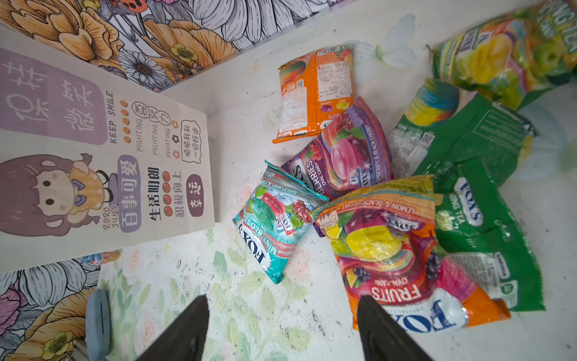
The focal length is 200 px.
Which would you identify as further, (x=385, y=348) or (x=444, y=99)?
(x=444, y=99)

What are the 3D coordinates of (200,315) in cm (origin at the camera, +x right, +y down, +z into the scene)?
(-3.4, 4.8, 8.3)

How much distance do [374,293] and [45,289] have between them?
836mm

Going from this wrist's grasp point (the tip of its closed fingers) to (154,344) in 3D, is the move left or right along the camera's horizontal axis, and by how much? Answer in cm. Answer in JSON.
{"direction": "left", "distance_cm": 4.0}

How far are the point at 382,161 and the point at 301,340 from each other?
249 mm

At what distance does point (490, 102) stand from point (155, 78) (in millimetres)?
775

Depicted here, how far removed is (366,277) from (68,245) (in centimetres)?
32.1

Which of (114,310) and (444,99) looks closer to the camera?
(444,99)

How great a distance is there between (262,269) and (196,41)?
0.518 m

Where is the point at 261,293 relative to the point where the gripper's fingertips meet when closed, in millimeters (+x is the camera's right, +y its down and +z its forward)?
(-33, 105, 236)

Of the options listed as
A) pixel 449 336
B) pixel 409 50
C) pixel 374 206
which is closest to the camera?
pixel 374 206

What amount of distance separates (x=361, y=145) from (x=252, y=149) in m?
0.219

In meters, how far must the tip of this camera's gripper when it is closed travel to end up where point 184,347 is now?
0.041

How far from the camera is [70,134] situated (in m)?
0.234

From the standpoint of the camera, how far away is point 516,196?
209 millimetres

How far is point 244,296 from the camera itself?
34.5cm

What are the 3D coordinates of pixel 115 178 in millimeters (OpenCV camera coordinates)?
(-219, -16, 265)

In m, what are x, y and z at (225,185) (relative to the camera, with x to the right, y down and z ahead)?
(-0.117, -0.010, 0.417)

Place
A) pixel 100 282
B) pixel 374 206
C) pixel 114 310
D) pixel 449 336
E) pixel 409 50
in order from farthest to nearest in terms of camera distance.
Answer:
pixel 100 282 → pixel 114 310 → pixel 409 50 → pixel 449 336 → pixel 374 206

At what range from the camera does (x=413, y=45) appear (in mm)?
288

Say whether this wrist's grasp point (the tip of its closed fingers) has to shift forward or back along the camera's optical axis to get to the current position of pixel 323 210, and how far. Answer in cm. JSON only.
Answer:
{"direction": "forward", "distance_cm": 14.5}

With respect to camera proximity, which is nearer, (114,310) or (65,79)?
(65,79)

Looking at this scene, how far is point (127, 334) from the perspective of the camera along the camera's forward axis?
1.581 ft

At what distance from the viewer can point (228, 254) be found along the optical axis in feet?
1.240

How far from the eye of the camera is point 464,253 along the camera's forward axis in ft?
0.621

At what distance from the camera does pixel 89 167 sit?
244 millimetres

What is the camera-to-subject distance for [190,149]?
366 millimetres
